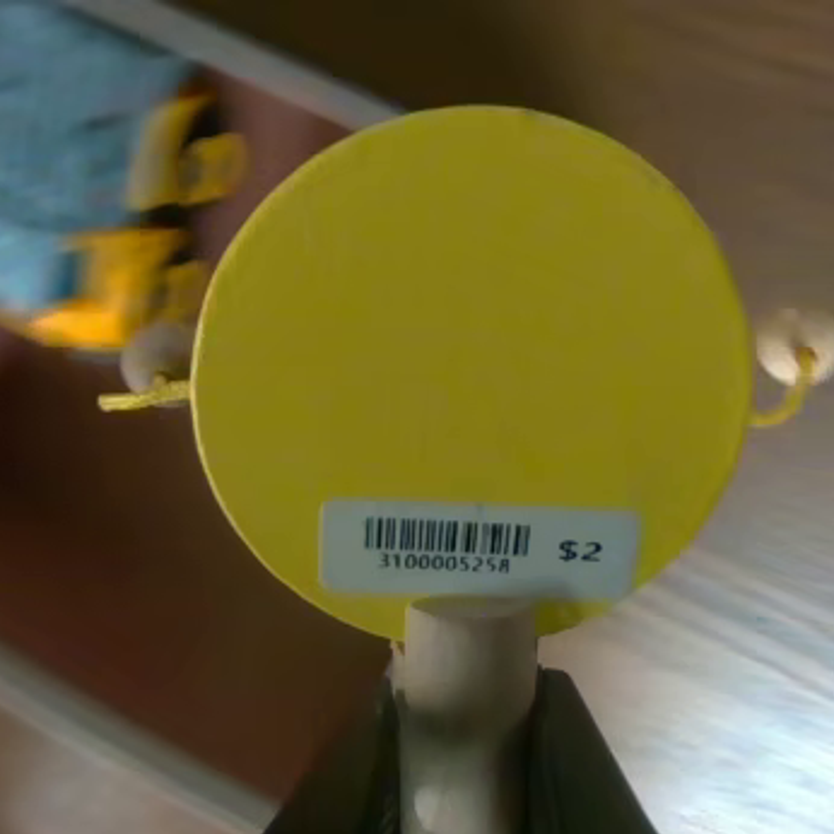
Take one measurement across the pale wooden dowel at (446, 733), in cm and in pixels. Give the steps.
Physical size ≈ 1.1 cm
Endpoints: (401, 733), (521, 733)
Size in the image = 521 − 401 = 120 px
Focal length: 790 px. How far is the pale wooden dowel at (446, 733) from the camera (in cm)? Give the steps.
Distance = focal length × physical size ÷ size in the image = 790 × 1.1 ÷ 120 = 7.2 cm
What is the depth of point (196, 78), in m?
0.238
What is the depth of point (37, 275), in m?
0.219
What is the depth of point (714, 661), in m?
0.271
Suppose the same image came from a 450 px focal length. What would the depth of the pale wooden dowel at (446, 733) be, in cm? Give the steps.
Distance = focal length × physical size ÷ size in the image = 450 × 1.1 ÷ 120 = 4.1 cm
